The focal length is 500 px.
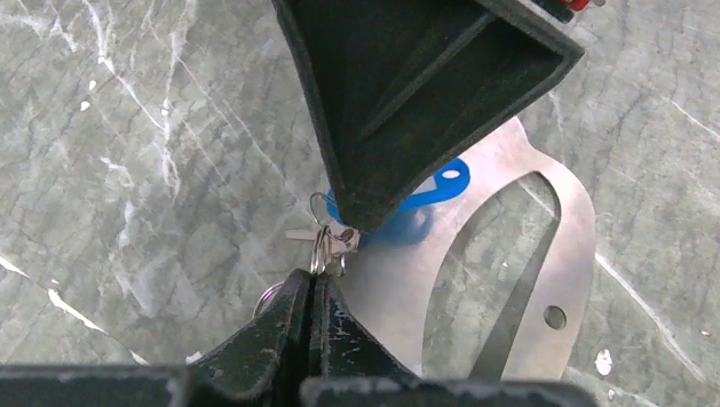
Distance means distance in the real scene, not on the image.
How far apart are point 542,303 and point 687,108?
0.354 feet

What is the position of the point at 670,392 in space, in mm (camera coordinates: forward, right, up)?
(167, 104, -64)

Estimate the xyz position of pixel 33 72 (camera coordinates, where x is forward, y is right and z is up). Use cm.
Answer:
(21.2, -14.4, 5.8)

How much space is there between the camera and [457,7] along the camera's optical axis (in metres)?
0.105

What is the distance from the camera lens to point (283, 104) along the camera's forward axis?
20.7 cm

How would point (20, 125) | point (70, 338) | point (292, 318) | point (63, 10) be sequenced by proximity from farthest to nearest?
point (63, 10) → point (20, 125) → point (70, 338) → point (292, 318)

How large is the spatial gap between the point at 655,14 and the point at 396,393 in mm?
255

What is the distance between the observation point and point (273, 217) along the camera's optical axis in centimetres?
18.8

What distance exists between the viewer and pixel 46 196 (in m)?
0.190

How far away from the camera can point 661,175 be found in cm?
19.8

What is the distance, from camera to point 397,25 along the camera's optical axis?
0.111m

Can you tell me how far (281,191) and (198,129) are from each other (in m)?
0.045

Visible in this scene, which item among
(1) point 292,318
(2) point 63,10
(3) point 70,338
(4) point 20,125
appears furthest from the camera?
(2) point 63,10

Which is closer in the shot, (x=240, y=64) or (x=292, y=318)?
(x=292, y=318)

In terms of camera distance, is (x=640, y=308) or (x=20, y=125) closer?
(x=640, y=308)

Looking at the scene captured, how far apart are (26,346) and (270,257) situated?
3.63 inches

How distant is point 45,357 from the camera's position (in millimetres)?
166

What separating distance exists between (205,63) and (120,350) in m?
0.124

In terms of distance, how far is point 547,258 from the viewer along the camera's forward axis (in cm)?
18.4

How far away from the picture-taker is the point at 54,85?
0.210 meters

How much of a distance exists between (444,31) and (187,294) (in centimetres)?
12.7

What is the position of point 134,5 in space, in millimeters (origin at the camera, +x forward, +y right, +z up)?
(227, -105, 92)

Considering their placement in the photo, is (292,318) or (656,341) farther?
(656,341)
